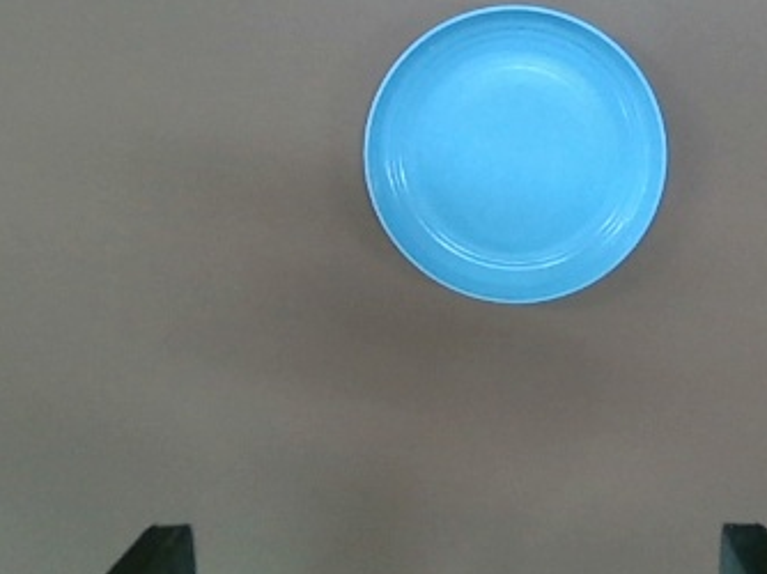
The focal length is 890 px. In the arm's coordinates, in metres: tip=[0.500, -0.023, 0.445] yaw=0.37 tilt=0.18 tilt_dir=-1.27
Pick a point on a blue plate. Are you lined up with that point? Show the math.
Blue plate: pixel (517, 145)
Where the gripper would land: (509, 124)
Gap right in the picture: about 0.006 m
Gap up in the picture: about -0.015 m
Picture right, in the arm's axes = (cos(yaw), sin(yaw)) = (cos(0.37), sin(0.37)) = (0.932, 0.362)
Picture up, in the arm's axes = (-sin(yaw), cos(yaw)) = (-0.362, 0.932)
Move = gap right * picture right + gap up * picture up = 0.006 * (0.932, 0.362) + (-0.015) * (-0.362, 0.932) = (0.011, -0.012) m
Target = tip + move = (0.500, -0.023) + (0.011, -0.012) = (0.511, -0.035) m
Distance to move = sqrt(0.011^2 + (-0.012)^2) = 0.016 m
Lined up (within 0.02 m)? 0.016 < 0.02, so yes
